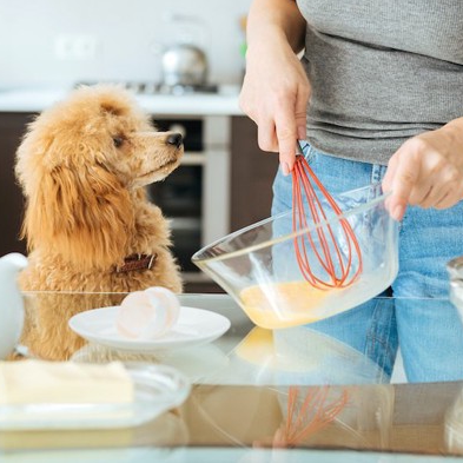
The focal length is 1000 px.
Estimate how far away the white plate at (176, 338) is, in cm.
97.4
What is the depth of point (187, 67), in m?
3.568
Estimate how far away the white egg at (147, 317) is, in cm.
94.5
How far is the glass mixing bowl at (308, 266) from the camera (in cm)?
96.3
